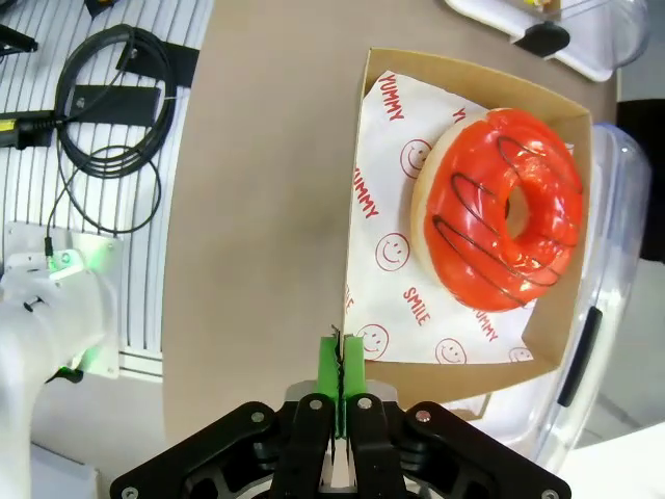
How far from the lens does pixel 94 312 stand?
477mm

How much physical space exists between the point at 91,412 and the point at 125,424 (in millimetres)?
163

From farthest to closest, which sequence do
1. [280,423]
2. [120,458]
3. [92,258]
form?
[120,458]
[92,258]
[280,423]

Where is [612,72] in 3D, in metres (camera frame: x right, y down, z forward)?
(0.417, -0.277, 0.399)

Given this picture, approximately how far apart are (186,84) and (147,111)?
0.069m

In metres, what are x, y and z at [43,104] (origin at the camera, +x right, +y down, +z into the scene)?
(-0.471, -0.249, 0.440)

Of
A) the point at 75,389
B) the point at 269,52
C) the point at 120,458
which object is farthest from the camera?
the point at 120,458

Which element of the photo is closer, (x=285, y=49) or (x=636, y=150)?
(x=636, y=150)

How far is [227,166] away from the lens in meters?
0.381

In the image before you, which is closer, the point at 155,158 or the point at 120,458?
the point at 155,158

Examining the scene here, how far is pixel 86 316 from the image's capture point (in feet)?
1.486

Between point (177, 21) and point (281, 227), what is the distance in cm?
37.7

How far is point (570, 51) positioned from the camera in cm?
38.6

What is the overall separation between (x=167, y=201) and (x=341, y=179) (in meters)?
0.273

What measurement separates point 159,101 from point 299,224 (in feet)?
0.952

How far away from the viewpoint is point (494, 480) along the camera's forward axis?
74 millimetres

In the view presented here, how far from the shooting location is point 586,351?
0.261 meters

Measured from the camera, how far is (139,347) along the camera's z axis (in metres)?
0.549

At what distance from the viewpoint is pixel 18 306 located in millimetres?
332

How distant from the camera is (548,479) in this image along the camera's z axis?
70 mm

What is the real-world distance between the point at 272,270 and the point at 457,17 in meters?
0.383

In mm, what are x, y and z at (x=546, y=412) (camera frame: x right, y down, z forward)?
(346, 251, 508)

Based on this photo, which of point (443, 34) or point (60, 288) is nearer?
point (443, 34)
